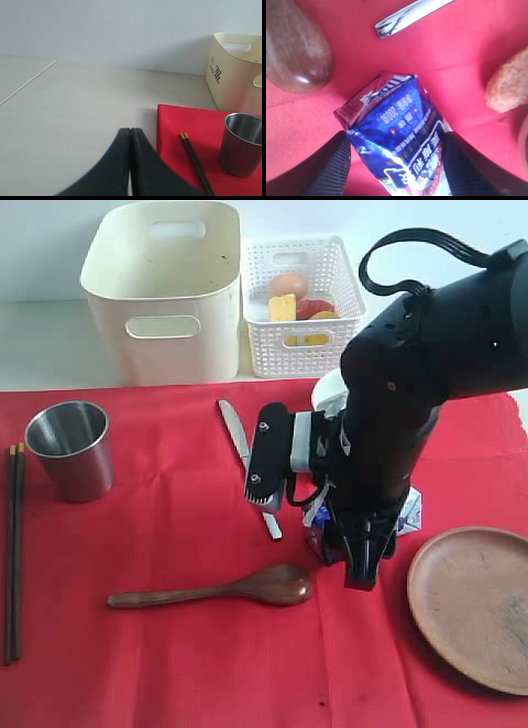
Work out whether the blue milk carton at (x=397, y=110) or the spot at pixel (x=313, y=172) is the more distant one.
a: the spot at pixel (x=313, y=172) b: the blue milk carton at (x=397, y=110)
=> b
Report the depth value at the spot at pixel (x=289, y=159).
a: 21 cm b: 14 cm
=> b
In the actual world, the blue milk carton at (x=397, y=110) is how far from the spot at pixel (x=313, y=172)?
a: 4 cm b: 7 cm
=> a
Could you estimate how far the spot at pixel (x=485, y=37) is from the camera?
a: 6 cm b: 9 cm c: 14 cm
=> c
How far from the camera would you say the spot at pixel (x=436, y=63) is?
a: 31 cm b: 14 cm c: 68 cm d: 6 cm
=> b
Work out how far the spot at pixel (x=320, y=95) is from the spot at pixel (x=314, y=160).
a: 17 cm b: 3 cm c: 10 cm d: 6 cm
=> d
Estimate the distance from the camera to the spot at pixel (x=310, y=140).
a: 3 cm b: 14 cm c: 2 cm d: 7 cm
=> b
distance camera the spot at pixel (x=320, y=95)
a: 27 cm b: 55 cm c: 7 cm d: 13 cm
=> d
